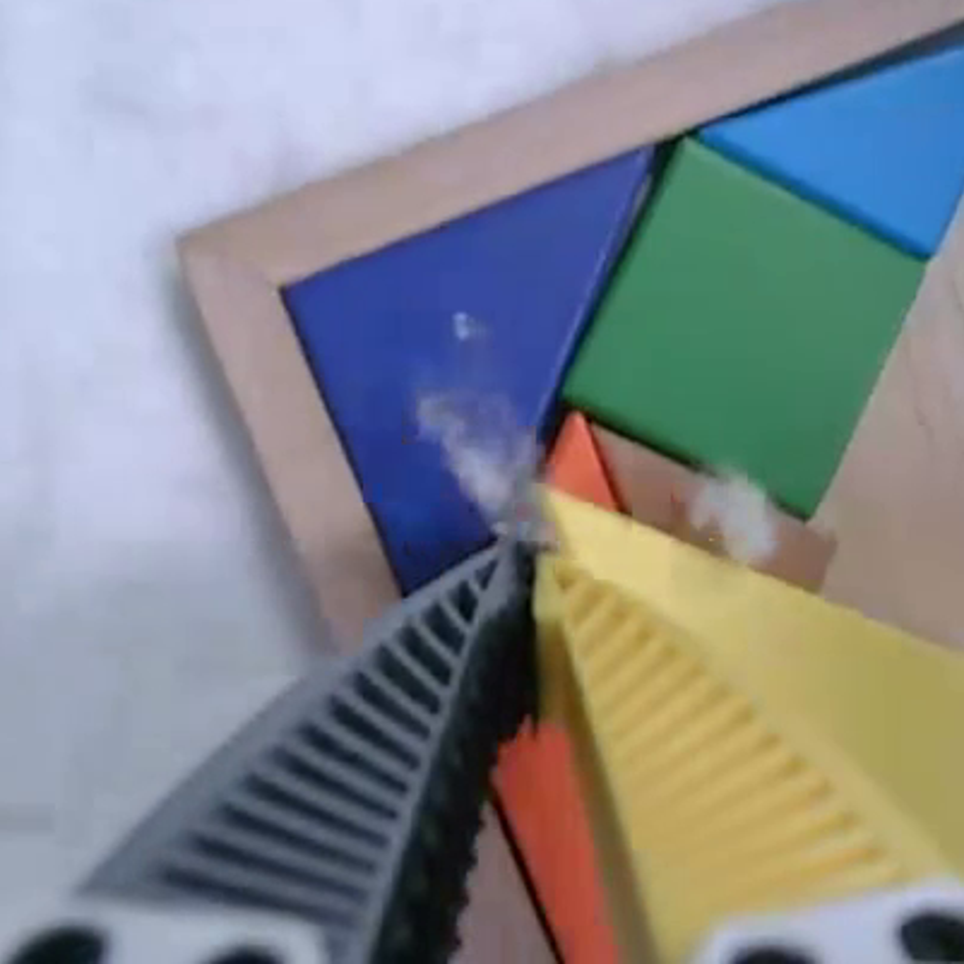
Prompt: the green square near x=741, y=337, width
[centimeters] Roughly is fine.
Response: My estimate is 3 cm.

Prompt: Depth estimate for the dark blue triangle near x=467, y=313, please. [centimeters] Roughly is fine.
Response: I'd say 13 cm.

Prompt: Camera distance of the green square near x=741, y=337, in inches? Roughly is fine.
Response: Close to 5 in.

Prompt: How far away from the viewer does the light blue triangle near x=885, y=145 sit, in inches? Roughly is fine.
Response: 5 in or so.

